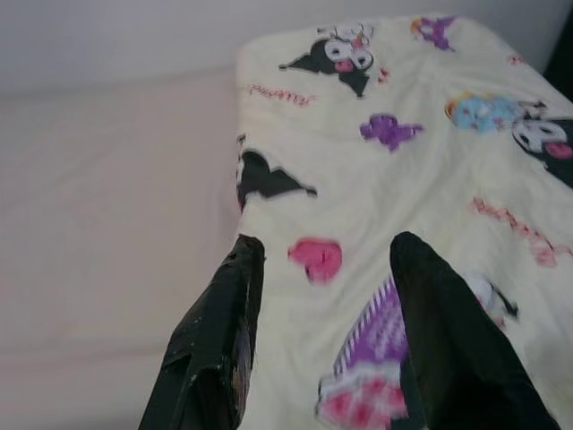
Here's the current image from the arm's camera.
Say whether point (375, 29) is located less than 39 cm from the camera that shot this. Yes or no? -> No.
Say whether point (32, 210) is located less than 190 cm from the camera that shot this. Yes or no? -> Yes.
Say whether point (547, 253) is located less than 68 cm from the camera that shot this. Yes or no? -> Yes.
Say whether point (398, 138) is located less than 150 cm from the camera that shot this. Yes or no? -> Yes.
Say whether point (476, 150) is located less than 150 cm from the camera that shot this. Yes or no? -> Yes.
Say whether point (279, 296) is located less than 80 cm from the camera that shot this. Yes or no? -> Yes.
